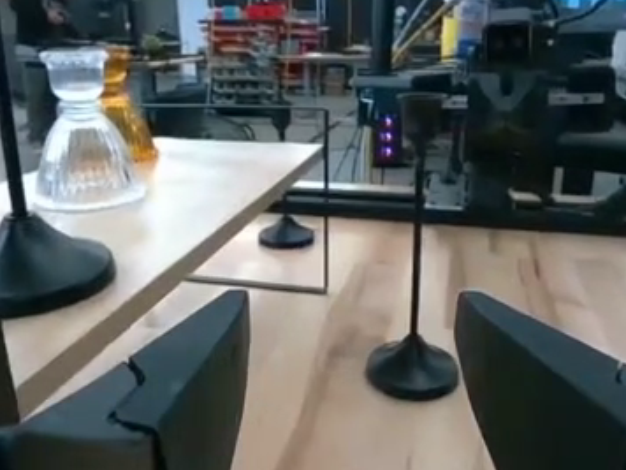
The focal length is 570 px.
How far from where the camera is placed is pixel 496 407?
9.0cm

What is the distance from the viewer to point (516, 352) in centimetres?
8.3

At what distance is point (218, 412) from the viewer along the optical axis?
8.4 cm

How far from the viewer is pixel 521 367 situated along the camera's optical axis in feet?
0.269

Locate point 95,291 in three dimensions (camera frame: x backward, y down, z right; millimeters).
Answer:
(-248, 25, -95)

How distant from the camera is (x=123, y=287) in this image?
255mm

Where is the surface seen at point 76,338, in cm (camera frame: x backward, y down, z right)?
(-21.5, 3.9, -9.0)

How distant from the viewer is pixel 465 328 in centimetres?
10.2

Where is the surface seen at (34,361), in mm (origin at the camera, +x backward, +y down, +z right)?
(-199, 44, -98)

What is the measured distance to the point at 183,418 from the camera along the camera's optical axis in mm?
68

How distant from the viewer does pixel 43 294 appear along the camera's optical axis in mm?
230

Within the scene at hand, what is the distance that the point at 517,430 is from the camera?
84mm
